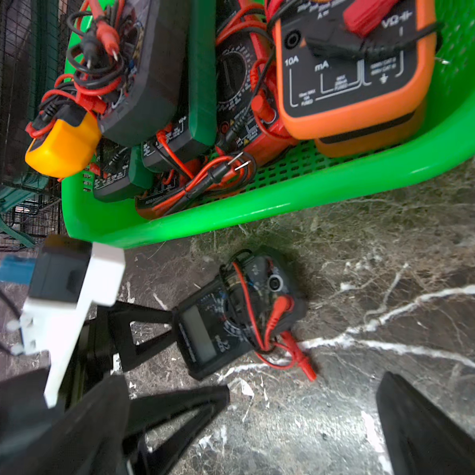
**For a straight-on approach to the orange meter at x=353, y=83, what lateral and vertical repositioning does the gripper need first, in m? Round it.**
right: 0.05; up: 0.09

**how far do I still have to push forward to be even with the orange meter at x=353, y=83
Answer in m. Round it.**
0.09

